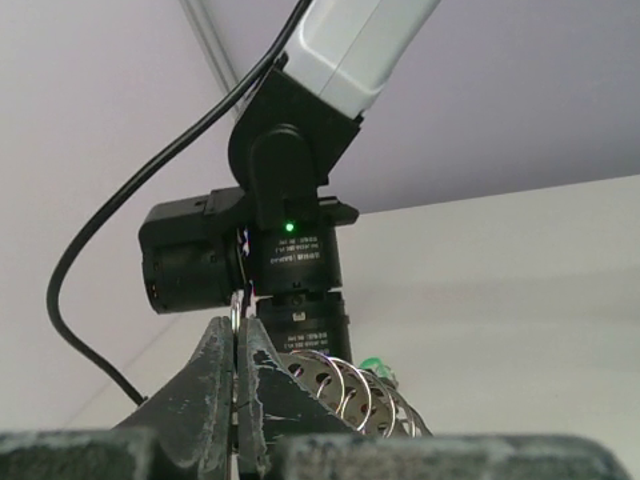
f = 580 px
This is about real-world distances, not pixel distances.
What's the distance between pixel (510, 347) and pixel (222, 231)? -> 315 millimetres
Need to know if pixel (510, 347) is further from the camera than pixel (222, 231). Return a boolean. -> true
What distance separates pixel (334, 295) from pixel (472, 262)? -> 380 millimetres
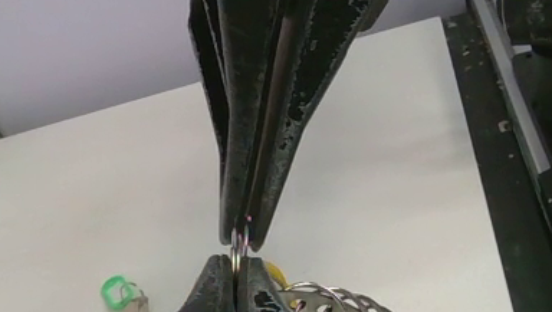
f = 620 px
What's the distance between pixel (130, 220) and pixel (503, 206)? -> 343 millimetres
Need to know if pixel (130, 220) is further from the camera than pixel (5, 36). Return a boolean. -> false
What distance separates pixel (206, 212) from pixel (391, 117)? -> 197 millimetres
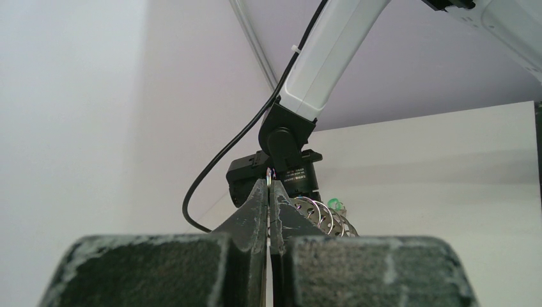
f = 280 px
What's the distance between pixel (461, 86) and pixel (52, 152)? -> 946 millimetres
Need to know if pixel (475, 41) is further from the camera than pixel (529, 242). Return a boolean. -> true
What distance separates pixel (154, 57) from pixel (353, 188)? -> 589 millimetres
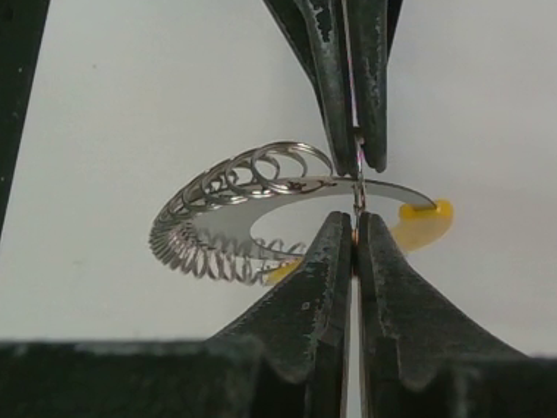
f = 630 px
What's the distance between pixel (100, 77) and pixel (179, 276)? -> 130 millimetres
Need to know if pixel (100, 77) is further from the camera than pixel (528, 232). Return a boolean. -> false
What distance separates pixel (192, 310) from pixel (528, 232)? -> 285 millimetres
